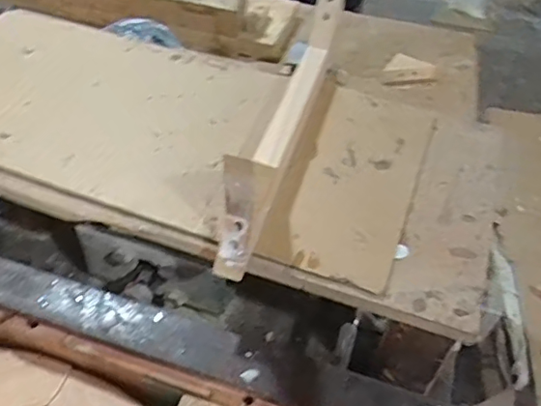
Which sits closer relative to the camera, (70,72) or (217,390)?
(217,390)

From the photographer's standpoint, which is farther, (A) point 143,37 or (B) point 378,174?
(A) point 143,37

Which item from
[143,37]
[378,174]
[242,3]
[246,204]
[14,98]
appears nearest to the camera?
[246,204]

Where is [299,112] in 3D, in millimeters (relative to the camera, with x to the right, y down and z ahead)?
(37, -114, 701)

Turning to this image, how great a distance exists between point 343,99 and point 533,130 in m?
0.680

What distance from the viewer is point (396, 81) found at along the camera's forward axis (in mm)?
1168

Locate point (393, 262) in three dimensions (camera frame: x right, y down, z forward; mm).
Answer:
(131, 63, 600)

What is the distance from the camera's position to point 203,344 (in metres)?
0.588

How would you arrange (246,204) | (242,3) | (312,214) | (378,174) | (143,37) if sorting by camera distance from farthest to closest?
(242,3) → (143,37) → (378,174) → (312,214) → (246,204)

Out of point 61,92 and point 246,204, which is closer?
point 246,204

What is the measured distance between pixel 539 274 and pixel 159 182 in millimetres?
677

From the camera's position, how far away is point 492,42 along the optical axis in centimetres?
255.1

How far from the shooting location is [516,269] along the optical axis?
3.194ft

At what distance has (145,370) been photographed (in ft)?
1.891

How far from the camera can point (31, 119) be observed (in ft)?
2.398

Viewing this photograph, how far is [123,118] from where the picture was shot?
0.742 m

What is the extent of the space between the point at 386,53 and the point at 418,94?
191 mm

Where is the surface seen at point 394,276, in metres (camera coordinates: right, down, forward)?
(0.128, 0.077, 0.583)

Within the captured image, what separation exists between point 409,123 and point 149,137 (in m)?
0.344

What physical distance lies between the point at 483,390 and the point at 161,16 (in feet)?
3.934

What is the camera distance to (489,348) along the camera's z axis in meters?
1.378

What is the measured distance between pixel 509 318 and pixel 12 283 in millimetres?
743

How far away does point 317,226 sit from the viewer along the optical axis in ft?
2.018
